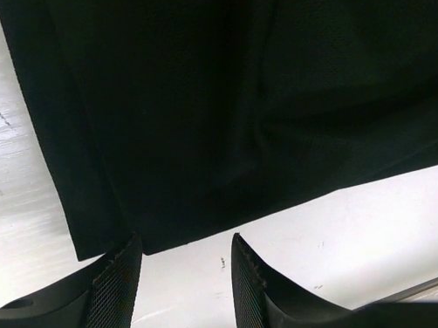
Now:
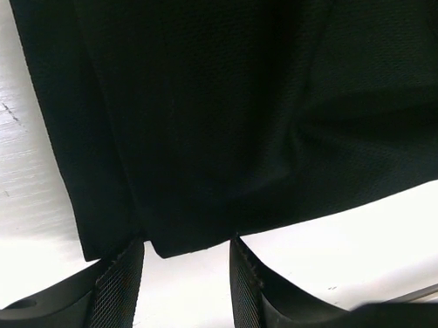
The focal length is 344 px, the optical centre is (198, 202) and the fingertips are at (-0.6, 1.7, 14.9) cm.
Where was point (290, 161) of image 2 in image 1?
[256, 157]
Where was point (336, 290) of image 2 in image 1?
[323, 288]
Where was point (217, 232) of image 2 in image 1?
[198, 227]
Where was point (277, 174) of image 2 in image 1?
[245, 168]
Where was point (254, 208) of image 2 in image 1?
[230, 202]
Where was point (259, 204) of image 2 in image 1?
[234, 199]
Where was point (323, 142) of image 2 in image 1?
[283, 138]
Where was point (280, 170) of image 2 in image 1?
[247, 164]
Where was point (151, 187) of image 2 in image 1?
[132, 183]
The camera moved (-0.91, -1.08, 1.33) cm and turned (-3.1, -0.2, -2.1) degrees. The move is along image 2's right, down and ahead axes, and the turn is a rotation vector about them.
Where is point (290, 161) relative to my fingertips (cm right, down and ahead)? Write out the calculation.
In image 1: (256, 157)
Lens distortion: small
Corrected for the turn = (256, 157) rotated by (3.1, 0.2, 2.1) degrees = (260, 140)
Disparity in x = 260 - 290 = -30 px
Pixels from centre = 260 - 198 = 62 px
Depth = (focal length × move right - pixels from centre × move ahead) / disparity = (344 × (-0.91) - 62 × 1.33) / (-30) = (-313.04 - 82.46) / (-30) = -395.5 / (-30) = 13.2 cm
Right of the camera = (x - centre x) × depth / focal length = (290 - 198) × 13.2 / 344 = 3.5 cm
Down from the camera = (y - centre y) × depth / focal length = (161 - 202) × 13.2 / 344 = -1.6 cm
From the fingertips = (right, down, depth) - fingertips = (3.5, -1.6, 13.2) - (-0.6, 1.7, 14.9) = (4.1, -3.3, -1.7) cm
Between the fingers? no
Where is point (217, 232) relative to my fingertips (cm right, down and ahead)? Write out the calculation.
In image 1: (198, 227)
Lens distortion: small
Corrected for the turn = (198, 227) rotated by (3.1, 0.2, 2.1) degrees = (199, 208)
Disparity in y = 208 - 232 = -24 px
Pixels from centre = 208 - 202 = 6 px
Depth = (focal length × move down - pixels from centre × move ahead) / disparity = (344 × (-1.08) - 6 × 1.33) / (-24) = (-371.52 - 7.98) / (-24) = -379.5 / (-24) = 15.8 cm
Right of the camera = (x - centre x) × depth / focal length = (217 - 198) × 15.8 / 344 = 0.9 cm
Down from the camera = (y - centre y) × depth / focal length = (232 - 202) × 15.8 / 344 = 1.4 cm
From the fingertips = (right, down, depth) - fingertips = (0.9, 1.4, 15.8) - (-0.6, 1.7, 14.9) = (1.5, -0.3, 0.9) cm
Between the fingers? maybe
